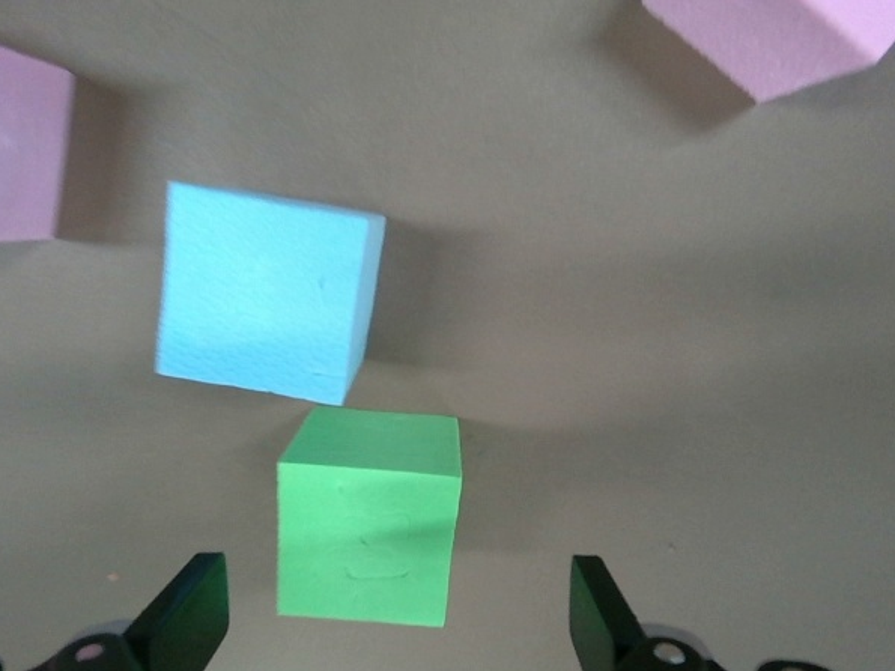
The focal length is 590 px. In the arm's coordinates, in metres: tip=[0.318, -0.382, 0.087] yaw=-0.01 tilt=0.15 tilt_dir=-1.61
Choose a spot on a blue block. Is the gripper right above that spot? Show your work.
Blue block: at (268, 277)
Where the gripper would land: (404, 527)
Error right in the picture ≈ -0.039 m
Error up in the picture ≈ 0.085 m
Picture right, in the arm's axes = (cos(yaw), sin(yaw)) = (cos(-0.01), sin(-0.01)) = (1.000, -0.010)
Picture up, in the arm's axes = (-sin(yaw), cos(yaw)) = (0.010, 1.000)
Move = error right × picture right + error up × picture up = -0.039 × (1.000, -0.010) + 0.085 × (0.010, 1.000) = (-0.038, 0.085) m
Target = tip + move = (0.318, -0.382) + (-0.038, 0.085) = (0.280, -0.297) m
Length of the move = √((-0.038)² + 0.085²) = 0.093 m
Lined up (within 0.02 m)? 0.093 ≥ 0.02, so no
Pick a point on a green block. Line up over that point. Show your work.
Green block: at (367, 495)
Where the gripper would land: (404, 527)
Error right in the picture ≈ -0.012 m
Error up in the picture ≈ 0.012 m
Picture right, in the arm's axes = (cos(yaw), sin(yaw)) = (cos(-0.01), sin(-0.01)) = (1.000, -0.010)
Picture up, in the arm's axes = (-sin(yaw), cos(yaw)) = (0.010, 1.000)
Move = error right × picture right + error up × picture up = -0.012 × (1.000, -0.010) + 0.012 × (0.010, 1.000) = (-0.012, 0.012) m
Target = tip + move = (0.318, -0.382) + (-0.012, 0.012) = (0.306, -0.370) m
Length of the move = √((-0.012)² + 0.012²) = 0.017 m
Lined up before the move (within 0.02 m)? 0.017 < 0.02, so yes
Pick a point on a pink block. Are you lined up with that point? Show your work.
Pink block: at (11, 98)
Where the gripper would land: (404, 527)
Error right in the picture ≈ -0.126 m
Error up in the picture ≈ 0.142 m
Picture right, in the arm's axes = (cos(yaw), sin(yaw)) = (cos(-0.01), sin(-0.01)) = (1.000, -0.010)
Picture up, in the arm's axes = (-sin(yaw), cos(yaw)) = (0.010, 1.000)
Move = error right × picture right + error up × picture up = -0.126 × (1.000, -0.010) + 0.142 × (0.010, 1.000) = (-0.125, 0.143) m
Target = tip + move = (0.318, -0.382) + (-0.125, 0.143) = (0.193, -0.239) m
Length of the move = √((-0.125)² + 0.143²) = 0.190 m
Lined up (within 0.02 m)? 0.190 ≥ 0.02, so no
